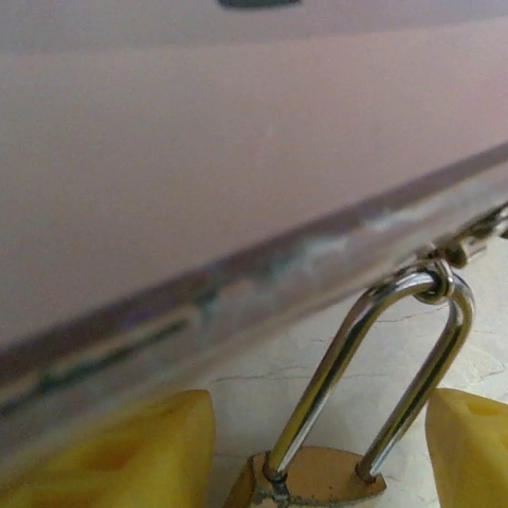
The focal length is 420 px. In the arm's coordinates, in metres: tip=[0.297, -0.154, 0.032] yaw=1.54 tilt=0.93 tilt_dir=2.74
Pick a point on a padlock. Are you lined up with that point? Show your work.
Padlock: at (313, 478)
Where the gripper would land, going straight down: (295, 414)
Offset right in the picture ≈ 0.001 m
Offset up in the picture ≈ -0.014 m
Picture right, in the arm's axes = (cos(yaw), sin(yaw)) = (cos(1.54), sin(1.54)) = (0.031, 1.000)
Picture up, in the arm's axes = (-sin(yaw), cos(yaw)) = (-1.000, 0.031)
Move = offset right × picture right + offset up × picture up = 0.001 × (0.031, 1.000) + (-0.014) × (-1.000, 0.031) = (0.014, 0.001) m
Goal = tip + move = (0.297, -0.154) + (0.014, 0.001) = (0.311, -0.153) m
Distance to move = √(0.014² + 0.001²) = 0.014 m
Lined up (within 0.02 m)? 0.014 < 0.02, so yes
